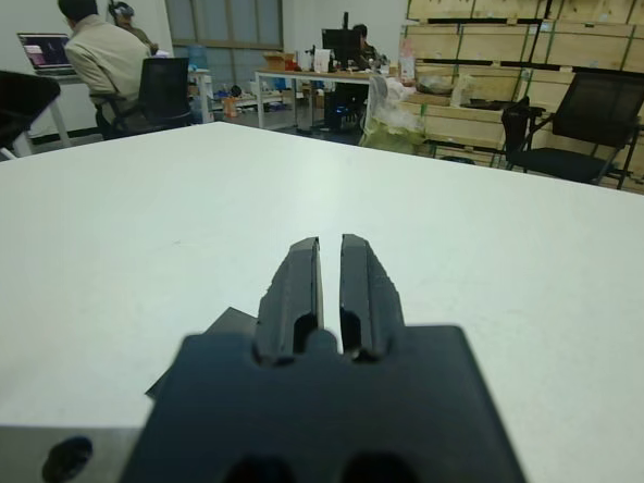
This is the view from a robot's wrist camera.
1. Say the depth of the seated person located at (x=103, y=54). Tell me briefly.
Roughly 175 cm from the viewpoint.
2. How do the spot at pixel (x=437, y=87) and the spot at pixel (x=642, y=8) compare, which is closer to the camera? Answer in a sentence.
It looks like the spot at pixel (x=642, y=8) is nearer.
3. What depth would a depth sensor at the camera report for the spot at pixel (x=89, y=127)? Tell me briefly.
About 332 cm from the camera.
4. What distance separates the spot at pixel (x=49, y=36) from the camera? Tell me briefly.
Somewhere near 205 cm.
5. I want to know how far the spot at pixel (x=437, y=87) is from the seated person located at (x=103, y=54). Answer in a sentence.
My estimate is 233 cm.
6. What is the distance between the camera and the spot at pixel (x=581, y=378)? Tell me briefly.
Depth: 18 cm.
